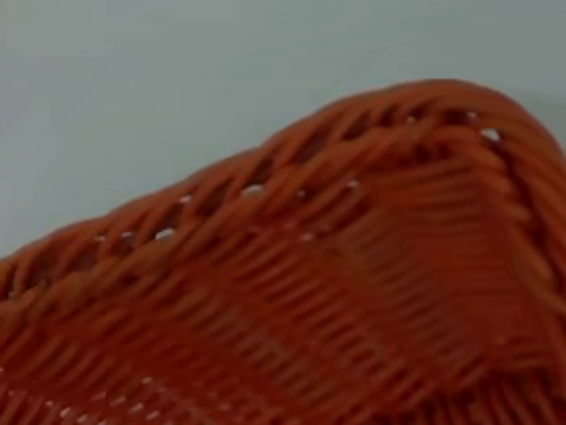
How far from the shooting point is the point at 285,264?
29.0 cm

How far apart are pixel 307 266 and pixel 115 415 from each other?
0.075 meters

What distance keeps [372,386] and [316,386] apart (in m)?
0.015

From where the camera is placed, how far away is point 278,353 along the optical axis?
0.318 meters

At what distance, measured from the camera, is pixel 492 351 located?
305mm

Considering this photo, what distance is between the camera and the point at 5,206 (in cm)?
46.5

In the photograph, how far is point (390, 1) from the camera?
0.388 meters

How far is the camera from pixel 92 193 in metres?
0.438

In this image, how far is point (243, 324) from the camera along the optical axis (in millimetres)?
308

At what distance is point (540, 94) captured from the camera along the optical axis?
341 mm

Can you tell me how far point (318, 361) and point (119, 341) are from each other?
50 millimetres

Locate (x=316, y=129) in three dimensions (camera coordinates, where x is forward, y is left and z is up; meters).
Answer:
(0.269, -0.007, 0.018)

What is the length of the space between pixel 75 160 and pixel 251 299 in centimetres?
16.9

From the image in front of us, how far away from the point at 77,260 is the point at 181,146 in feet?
0.432

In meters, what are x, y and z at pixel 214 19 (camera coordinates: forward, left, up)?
(0.435, 0.024, 0.067)

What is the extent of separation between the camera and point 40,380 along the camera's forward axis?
318 mm

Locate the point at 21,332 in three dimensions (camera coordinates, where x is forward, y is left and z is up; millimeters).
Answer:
(305, 61, -28)
